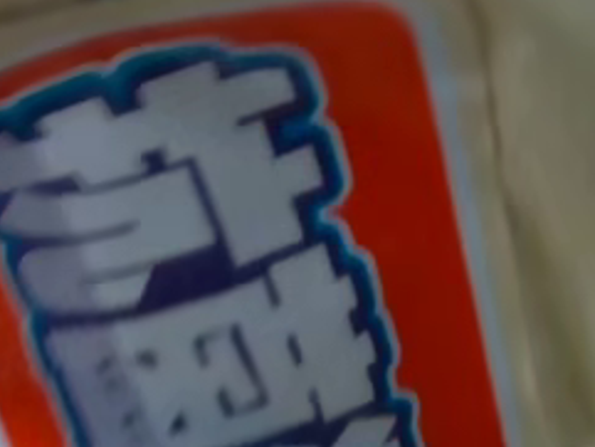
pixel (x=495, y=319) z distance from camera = 8.0 centimeters
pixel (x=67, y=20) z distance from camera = 7.5 centimeters
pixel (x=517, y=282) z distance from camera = 8.1 centimeters
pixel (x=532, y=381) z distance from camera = 8.2 centimeters
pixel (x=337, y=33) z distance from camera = 7.3 centimeters
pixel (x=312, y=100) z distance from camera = 7.3 centimeters
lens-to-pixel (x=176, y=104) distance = 7.2 centimeters
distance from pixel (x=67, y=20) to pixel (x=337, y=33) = 2.5 centimeters
